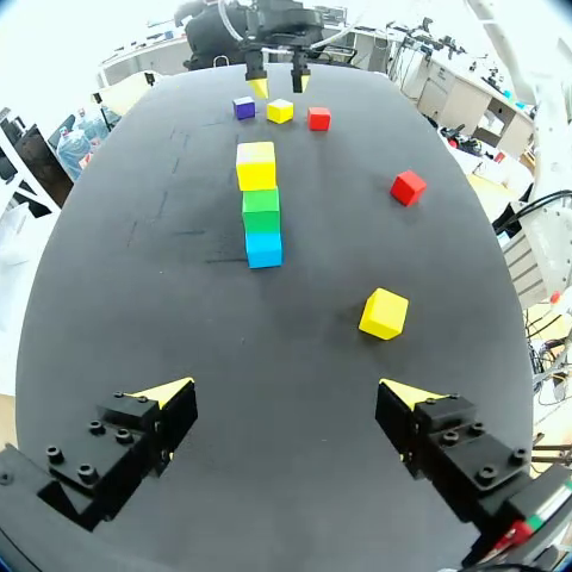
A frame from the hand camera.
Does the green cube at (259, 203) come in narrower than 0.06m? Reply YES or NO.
YES.
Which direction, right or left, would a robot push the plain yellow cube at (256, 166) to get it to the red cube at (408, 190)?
Right.
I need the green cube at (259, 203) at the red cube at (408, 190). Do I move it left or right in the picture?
Right.
